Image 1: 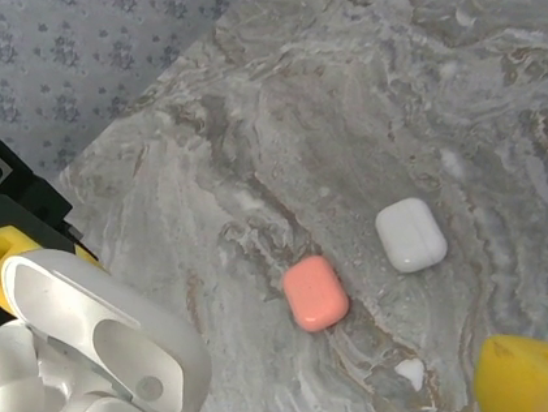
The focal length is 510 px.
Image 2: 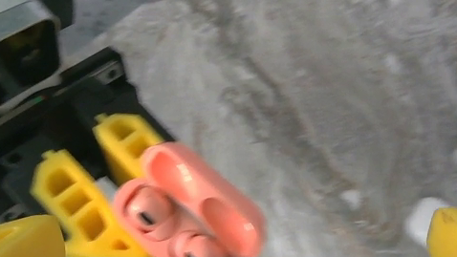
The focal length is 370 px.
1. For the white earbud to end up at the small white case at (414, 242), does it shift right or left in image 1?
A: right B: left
A
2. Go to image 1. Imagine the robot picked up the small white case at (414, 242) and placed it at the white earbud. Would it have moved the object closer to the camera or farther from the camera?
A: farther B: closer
B
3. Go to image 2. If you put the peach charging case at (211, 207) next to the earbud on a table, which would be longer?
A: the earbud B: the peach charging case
B
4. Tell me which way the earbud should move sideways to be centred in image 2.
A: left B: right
B
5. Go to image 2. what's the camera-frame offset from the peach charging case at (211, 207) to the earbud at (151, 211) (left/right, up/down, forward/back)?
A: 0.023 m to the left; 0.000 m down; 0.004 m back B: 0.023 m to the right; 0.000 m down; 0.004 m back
A
